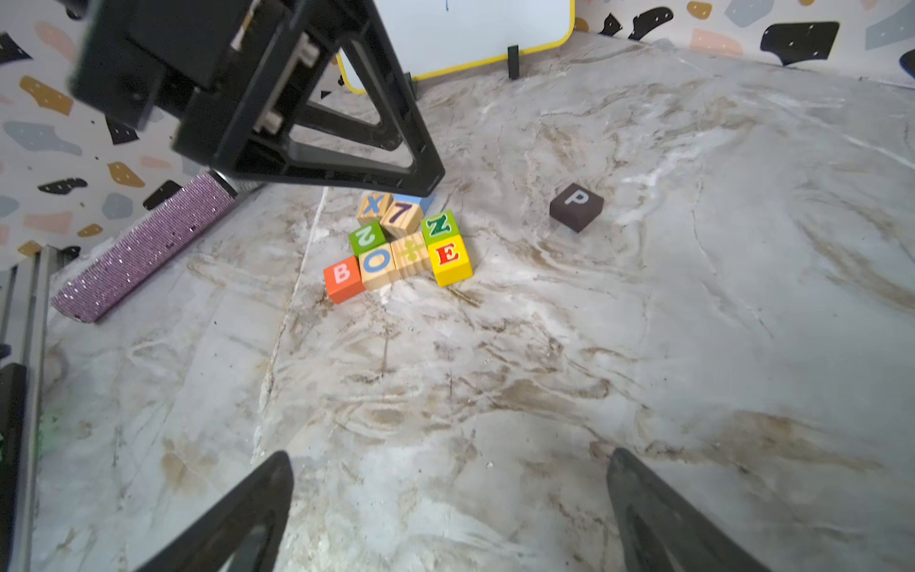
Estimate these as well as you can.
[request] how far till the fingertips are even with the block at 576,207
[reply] ~7.4 in
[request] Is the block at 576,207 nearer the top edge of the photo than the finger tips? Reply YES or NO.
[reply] YES
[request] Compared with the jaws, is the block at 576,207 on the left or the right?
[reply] Right
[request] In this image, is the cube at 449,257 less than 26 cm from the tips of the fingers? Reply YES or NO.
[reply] YES
